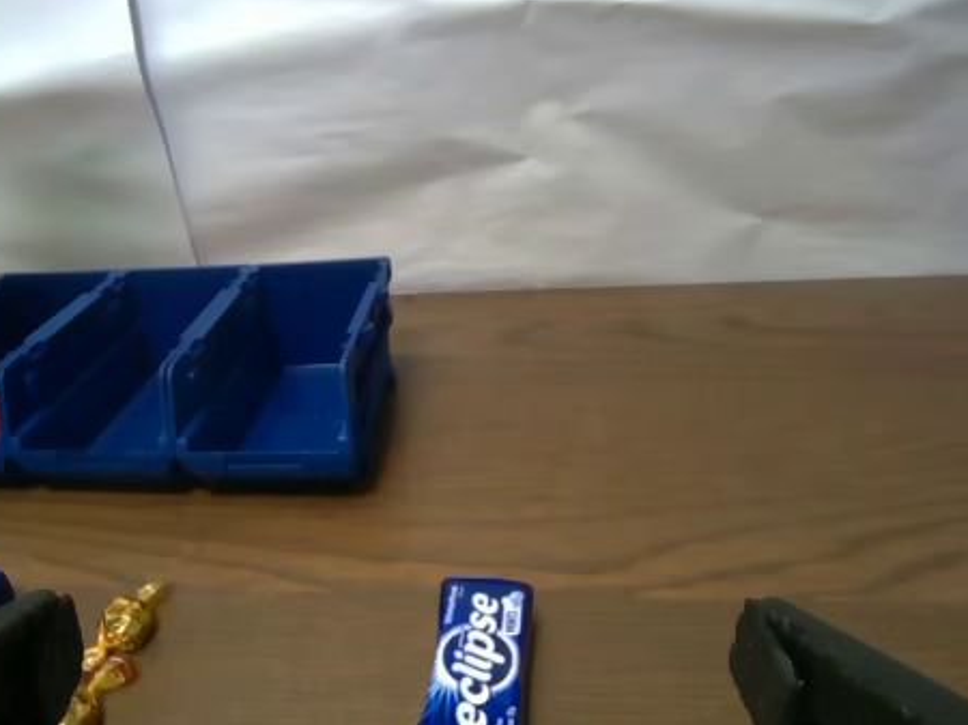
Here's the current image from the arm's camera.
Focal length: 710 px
Operator: Give the up/down error between the gripper's forward axis and the small gold-wrapped candy at pixel <127, 616>, measured in the wrist camera view.
Robot: In the gripper's frame, the small gold-wrapped candy at pixel <127, 616> sits relative to its pointing line, up or down, at 17 cm down.
Operator: Looking at this frame, should the TCP go left to align with the small gold-wrapped candy at pixel <127, 616>?
Robot: Yes.
Operator: Which way should the end effector shift to line up with the blue tray at pixel <171, 375>, left or right?
Robot: In this image, the blue tray at pixel <171, 375> sits on the gripper's left.
Operator: How far to go forward till I'm level with the small gold-wrapped candy at pixel <127, 616>?
Robot: The remaining forward travel before the fingers are even with the small gold-wrapped candy at pixel <127, 616> is 15 cm.
